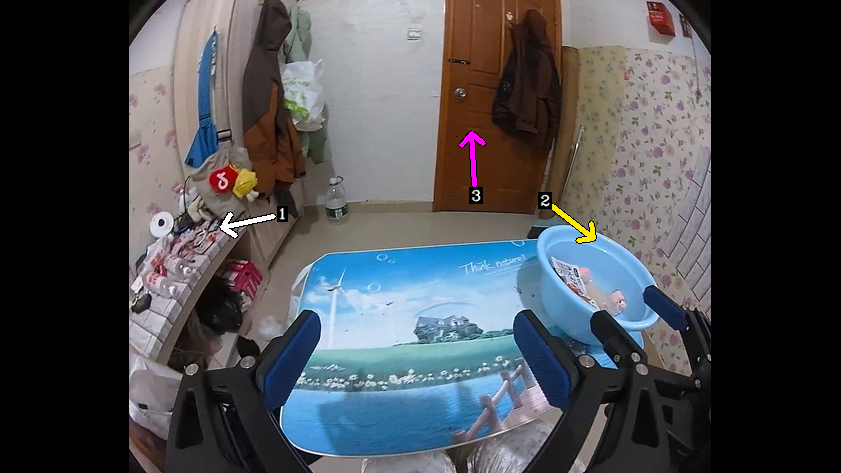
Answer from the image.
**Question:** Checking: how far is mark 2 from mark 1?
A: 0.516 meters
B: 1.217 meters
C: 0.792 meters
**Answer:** B

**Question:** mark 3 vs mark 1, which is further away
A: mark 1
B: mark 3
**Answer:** B

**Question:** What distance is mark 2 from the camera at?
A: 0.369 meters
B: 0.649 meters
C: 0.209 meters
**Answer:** A

